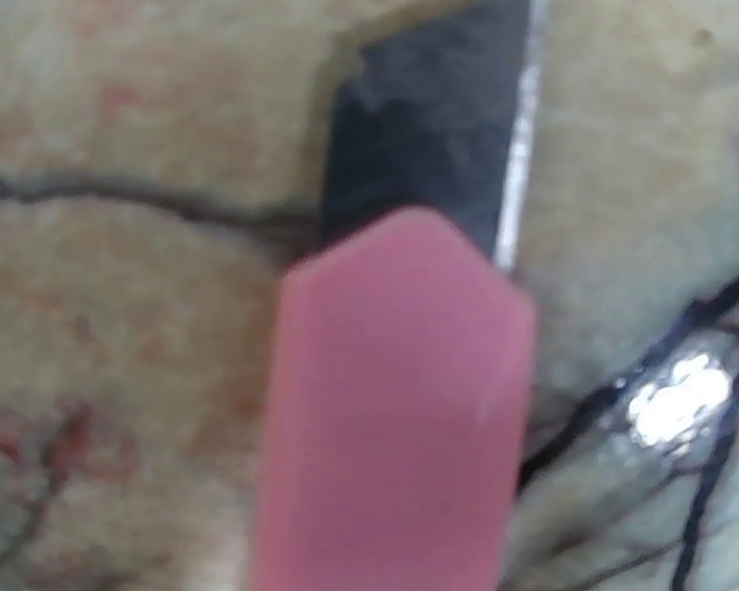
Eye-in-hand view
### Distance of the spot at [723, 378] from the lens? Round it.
approx. 0.07 m

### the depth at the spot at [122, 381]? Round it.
approx. 0.07 m

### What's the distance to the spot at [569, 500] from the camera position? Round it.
approx. 0.08 m

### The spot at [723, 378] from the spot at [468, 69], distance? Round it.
approx. 0.04 m

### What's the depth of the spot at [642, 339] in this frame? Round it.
approx. 0.07 m

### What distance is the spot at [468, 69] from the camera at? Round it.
approx. 0.06 m

